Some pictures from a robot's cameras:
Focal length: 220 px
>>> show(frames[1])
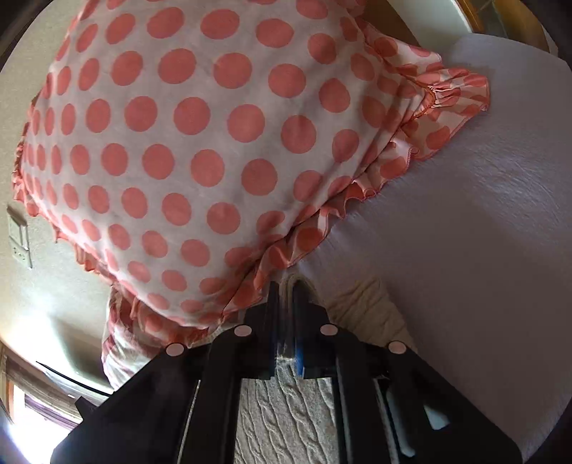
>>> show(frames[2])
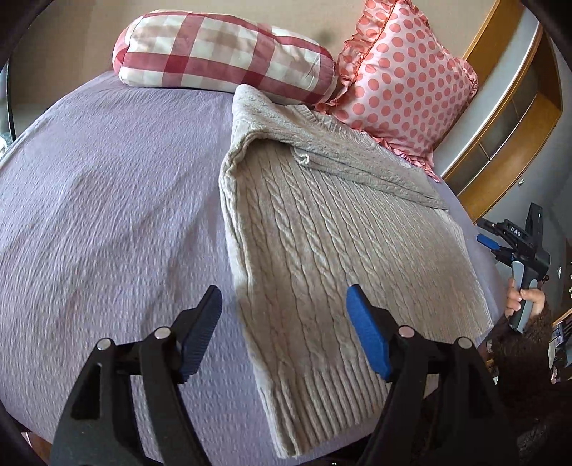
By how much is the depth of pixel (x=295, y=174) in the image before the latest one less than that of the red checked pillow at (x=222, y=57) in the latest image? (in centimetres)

8.6

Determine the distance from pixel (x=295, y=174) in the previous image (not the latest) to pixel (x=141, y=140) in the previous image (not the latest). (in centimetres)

12.1

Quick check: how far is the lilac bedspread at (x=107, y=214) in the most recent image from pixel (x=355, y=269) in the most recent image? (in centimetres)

20.1

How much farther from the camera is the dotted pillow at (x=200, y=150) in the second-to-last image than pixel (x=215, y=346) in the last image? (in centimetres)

3.5

